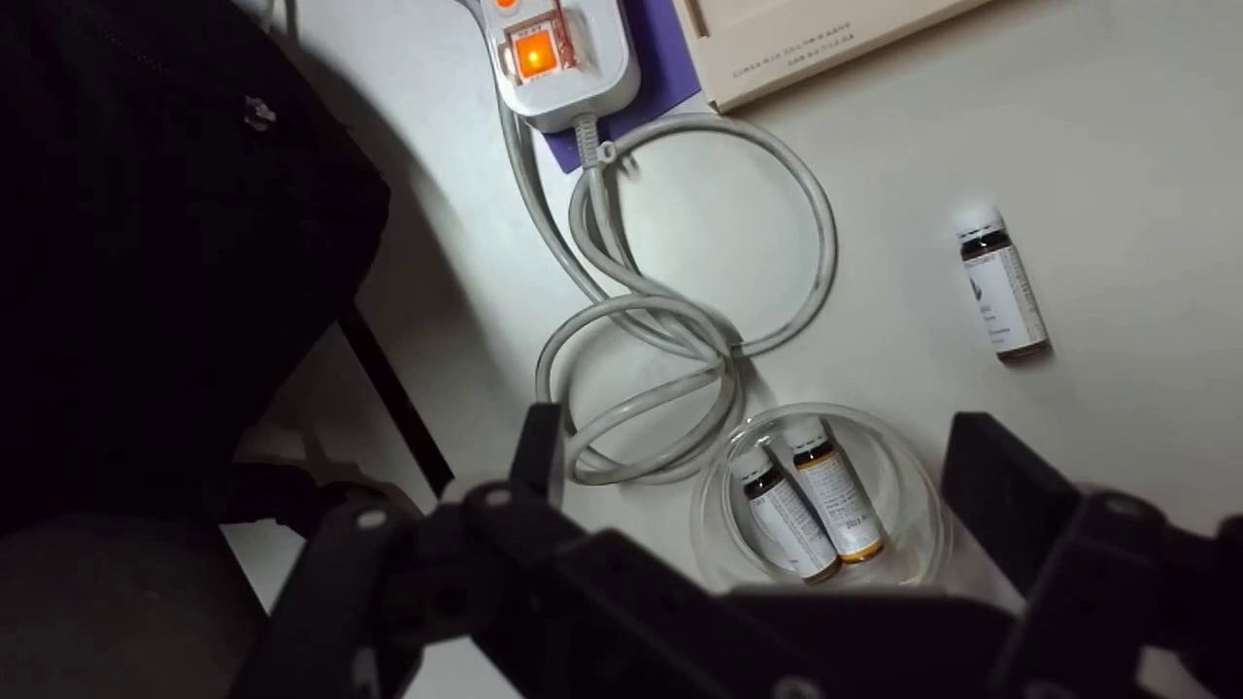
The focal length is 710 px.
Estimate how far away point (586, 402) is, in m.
0.430
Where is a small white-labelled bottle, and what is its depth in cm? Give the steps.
Location: (783, 515)
Opposite edges: (742, 454), (825, 579)
Apparent size = √((825 − 742)² + (579 − 454)²) = 150 px
Actual size ≈ 7.9 cm
Depth = focal length × actual size / apparent size = 710 × 7.9 / 150 = 37.4 cm
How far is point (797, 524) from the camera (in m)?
0.381
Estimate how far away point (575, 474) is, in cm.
42.5
